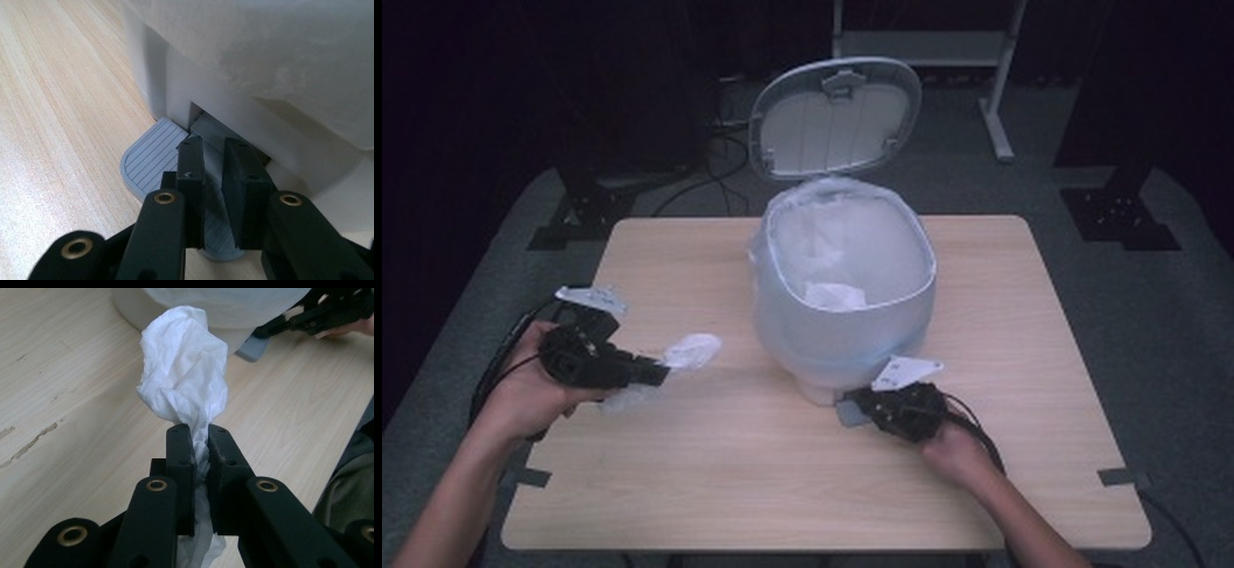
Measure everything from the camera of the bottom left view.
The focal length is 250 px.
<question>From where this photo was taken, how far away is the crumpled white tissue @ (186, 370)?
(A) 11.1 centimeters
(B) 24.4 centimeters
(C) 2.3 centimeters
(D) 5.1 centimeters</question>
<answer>(A)</answer>
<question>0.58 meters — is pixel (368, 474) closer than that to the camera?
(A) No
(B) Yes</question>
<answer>(B)</answer>
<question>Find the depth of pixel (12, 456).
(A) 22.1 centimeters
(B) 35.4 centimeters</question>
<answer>(A)</answer>
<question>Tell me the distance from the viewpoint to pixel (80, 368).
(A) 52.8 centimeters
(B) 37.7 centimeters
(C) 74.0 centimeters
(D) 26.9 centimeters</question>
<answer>(D)</answer>
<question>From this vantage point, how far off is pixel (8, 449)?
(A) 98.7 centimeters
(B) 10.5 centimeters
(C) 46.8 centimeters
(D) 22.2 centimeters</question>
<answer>(D)</answer>
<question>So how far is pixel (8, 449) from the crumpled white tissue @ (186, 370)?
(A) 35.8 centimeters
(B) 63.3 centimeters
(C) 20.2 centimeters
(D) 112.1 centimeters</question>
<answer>(C)</answer>
